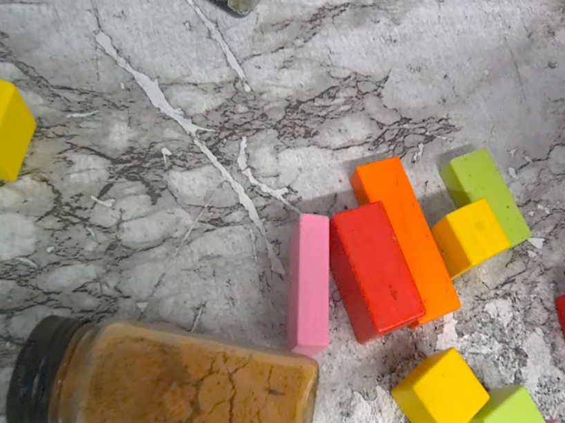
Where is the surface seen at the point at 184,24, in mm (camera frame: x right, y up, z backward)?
(-51, 96, -284)

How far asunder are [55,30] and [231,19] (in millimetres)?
90

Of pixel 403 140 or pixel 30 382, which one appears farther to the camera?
pixel 403 140

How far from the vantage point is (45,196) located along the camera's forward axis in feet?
0.767

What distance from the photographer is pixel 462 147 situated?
0.287 m

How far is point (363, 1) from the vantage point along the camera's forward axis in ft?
1.042

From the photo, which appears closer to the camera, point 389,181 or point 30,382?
point 30,382

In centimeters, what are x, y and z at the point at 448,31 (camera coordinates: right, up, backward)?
(11.8, 11.6, -32.2)

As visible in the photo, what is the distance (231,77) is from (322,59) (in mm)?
57

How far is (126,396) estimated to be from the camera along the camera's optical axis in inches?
6.64

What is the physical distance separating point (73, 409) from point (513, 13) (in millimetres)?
364

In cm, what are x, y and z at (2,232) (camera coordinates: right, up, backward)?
(-11.9, -1.1, -22.5)

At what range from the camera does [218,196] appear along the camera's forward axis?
9.74 inches

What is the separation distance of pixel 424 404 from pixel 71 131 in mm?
206

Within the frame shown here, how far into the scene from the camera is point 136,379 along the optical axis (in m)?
0.171

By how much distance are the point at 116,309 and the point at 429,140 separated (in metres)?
0.196

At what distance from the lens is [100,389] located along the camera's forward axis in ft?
0.550

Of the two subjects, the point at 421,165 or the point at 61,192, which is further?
the point at 421,165

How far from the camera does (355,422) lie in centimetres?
21.4

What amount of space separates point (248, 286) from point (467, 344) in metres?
0.122

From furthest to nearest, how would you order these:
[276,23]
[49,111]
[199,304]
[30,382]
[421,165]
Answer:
[276,23]
[421,165]
[49,111]
[199,304]
[30,382]

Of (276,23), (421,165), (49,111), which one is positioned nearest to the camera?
(49,111)

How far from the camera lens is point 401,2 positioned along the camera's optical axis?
1.062ft
